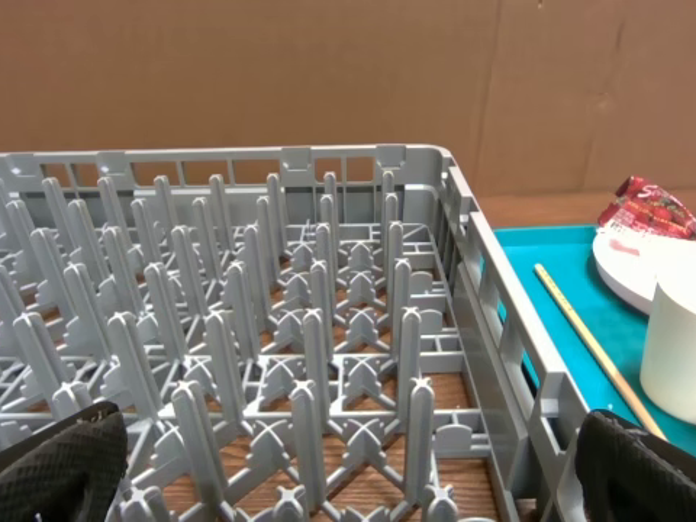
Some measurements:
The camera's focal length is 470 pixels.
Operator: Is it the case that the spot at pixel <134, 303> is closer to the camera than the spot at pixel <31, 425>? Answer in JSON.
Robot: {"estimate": false}
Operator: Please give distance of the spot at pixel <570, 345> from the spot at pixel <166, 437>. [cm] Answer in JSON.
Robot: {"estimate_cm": 28.9}
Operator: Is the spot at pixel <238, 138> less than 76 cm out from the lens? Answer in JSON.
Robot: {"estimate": true}
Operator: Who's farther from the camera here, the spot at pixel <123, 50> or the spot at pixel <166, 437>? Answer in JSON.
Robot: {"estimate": "spot at pixel <123, 50>"}
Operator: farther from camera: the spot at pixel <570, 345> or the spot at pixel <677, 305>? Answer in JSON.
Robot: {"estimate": "spot at pixel <570, 345>"}
